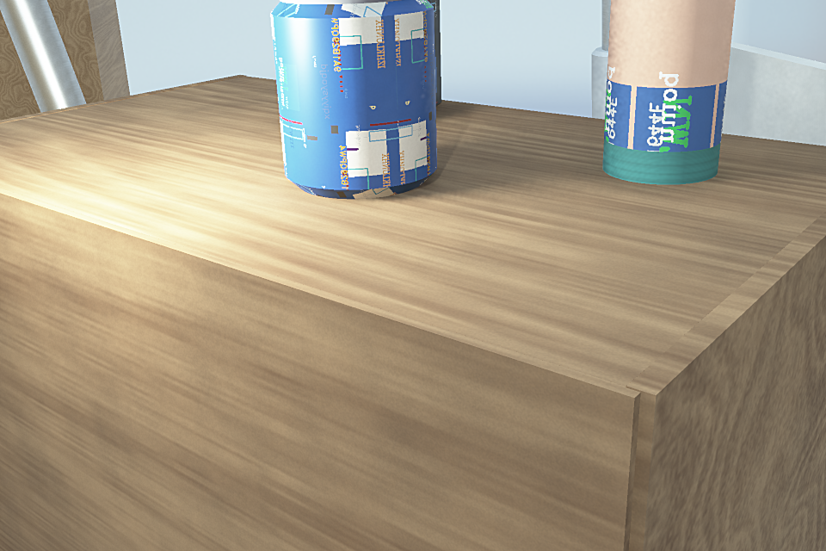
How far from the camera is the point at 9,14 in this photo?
0.851 m

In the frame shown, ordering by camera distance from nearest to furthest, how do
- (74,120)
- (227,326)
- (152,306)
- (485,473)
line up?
(485,473)
(227,326)
(152,306)
(74,120)

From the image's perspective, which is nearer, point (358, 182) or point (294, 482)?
point (294, 482)

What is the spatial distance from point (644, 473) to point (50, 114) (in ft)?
1.634

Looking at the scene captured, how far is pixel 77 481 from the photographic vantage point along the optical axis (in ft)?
1.515

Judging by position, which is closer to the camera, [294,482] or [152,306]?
[294,482]

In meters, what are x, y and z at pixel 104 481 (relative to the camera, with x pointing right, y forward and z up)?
(-0.155, 0.439, -0.104)

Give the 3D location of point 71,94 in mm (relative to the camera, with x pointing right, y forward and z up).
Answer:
(-345, 882, 183)

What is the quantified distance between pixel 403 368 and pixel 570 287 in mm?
62

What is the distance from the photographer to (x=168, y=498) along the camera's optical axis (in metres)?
0.401

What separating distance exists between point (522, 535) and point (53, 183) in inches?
11.47

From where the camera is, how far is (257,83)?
0.677 m

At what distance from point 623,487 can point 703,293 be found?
79 mm

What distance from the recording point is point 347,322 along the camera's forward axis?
0.281 meters

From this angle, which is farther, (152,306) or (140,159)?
(140,159)

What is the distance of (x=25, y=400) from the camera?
472 mm

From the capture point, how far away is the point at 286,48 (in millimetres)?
366

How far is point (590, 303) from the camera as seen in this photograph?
27.4 cm

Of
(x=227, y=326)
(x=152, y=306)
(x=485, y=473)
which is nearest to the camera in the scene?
(x=485, y=473)

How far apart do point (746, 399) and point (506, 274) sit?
8.8 cm

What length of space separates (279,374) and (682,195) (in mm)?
188

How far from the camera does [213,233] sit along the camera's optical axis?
34.8cm

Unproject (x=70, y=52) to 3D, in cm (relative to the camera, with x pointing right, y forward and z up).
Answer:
(-76.0, 193.7, 49.4)
